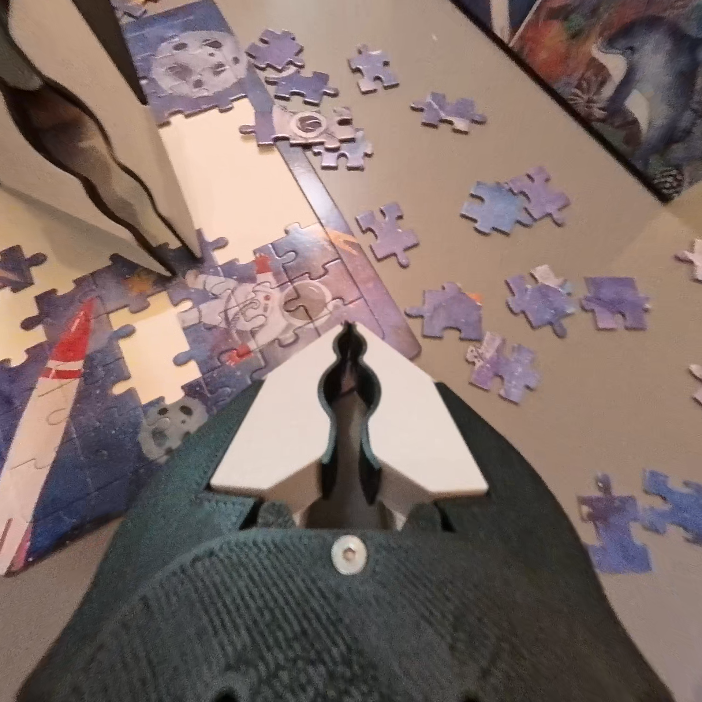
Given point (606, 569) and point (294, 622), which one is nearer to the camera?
point (294, 622)

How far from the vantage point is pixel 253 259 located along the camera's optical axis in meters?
0.168

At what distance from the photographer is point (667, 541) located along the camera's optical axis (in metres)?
0.138

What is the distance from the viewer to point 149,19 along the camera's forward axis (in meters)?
0.211

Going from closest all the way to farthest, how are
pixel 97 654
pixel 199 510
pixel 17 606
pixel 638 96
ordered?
pixel 97 654 → pixel 199 510 → pixel 17 606 → pixel 638 96

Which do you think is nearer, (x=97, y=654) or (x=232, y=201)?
(x=97, y=654)

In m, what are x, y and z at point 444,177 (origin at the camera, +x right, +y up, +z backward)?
(0.059, 0.110, -0.186)

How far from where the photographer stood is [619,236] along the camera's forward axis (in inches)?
7.01

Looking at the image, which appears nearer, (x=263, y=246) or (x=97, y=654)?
(x=97, y=654)

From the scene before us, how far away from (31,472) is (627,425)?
0.292m

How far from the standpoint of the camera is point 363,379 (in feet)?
0.346

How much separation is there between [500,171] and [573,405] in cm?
14.9

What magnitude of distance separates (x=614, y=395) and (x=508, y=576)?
6.13 inches

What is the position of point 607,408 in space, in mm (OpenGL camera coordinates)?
(132, -30, -153)

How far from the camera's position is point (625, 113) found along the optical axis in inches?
7.07

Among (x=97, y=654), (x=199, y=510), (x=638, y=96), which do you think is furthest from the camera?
(x=638, y=96)

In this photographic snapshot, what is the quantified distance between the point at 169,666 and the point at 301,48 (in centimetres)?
30.7

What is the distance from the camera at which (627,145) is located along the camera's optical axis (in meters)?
0.184

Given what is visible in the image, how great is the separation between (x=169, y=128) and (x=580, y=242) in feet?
0.872

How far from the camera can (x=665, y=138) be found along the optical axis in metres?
0.172

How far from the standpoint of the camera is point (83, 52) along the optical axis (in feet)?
0.367

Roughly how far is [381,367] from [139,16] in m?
0.316

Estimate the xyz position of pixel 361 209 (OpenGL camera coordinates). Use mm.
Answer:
(6, 86, -179)
